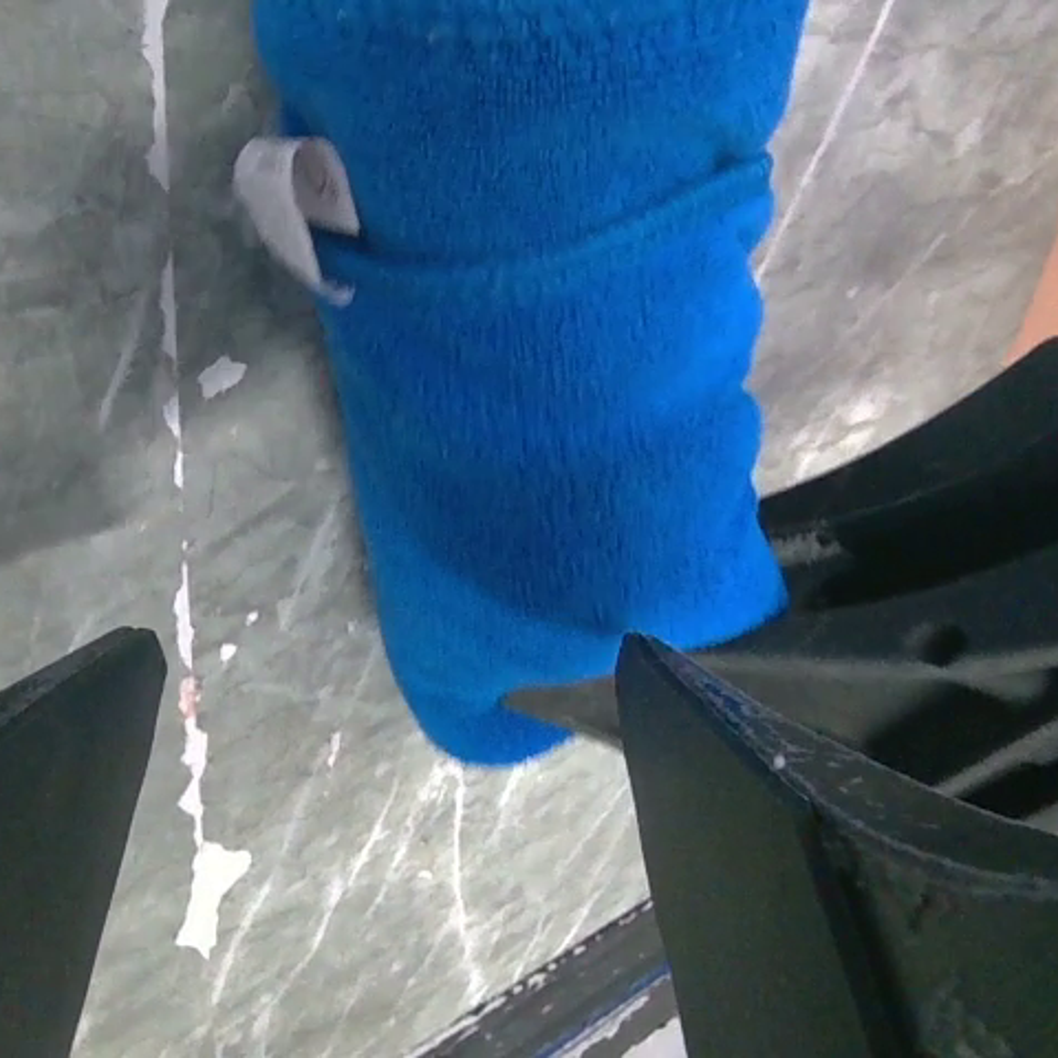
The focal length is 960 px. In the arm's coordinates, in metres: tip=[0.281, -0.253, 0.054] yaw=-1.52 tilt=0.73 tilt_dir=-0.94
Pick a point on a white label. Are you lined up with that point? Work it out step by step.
White label: at (292, 175)
Spot straight below the gripper: (236, 521)
Gap right in the image ≈ 0.002 m
Gap up in the image ≈ 0.066 m
Image right, in the arm's axes = (cos(yaw), sin(yaw)) = (cos(-1.52), sin(-1.52)) = (0.051, -0.999)
Image up, in the arm's axes = (-sin(yaw), cos(yaw)) = (0.999, 0.051)
Move = gap right × image right + gap up × image up = 0.002 × (0.051, -0.999) + 0.066 × (0.999, 0.051) = (0.066, 0.001) m
Target = tip + move = (0.281, -0.253) + (0.066, 0.001) = (0.347, -0.252) m
Distance to move = √(0.066² + 0.001²) = 0.066 m
Lined up (within 0.02 m)? 0.066 ≥ 0.02, so no
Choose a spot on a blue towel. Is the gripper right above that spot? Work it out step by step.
Blue towel: at (545, 126)
Spot straight below the gripper: (236, 521)
Gap right in the image ≈ 0.021 m
Gap up in the image ≈ 0.074 m
Image right, in the arm's axes = (cos(yaw), sin(yaw)) = (cos(-1.52), sin(-1.52)) = (0.051, -0.999)
Image up, in the arm's axes = (-sin(yaw), cos(yaw)) = (0.999, 0.051)
Move = gap right × image right + gap up × image up = 0.021 × (0.051, -0.999) + 0.074 × (0.999, 0.051) = (0.075, -0.017) m
Target = tip + move = (0.281, -0.253) + (0.075, -0.017) = (0.356, -0.270) m
Distance to move = √(0.075² + (-0.017)²) = 0.077 m
Lined up (within 0.02 m)? 0.077 ≥ 0.02, so no
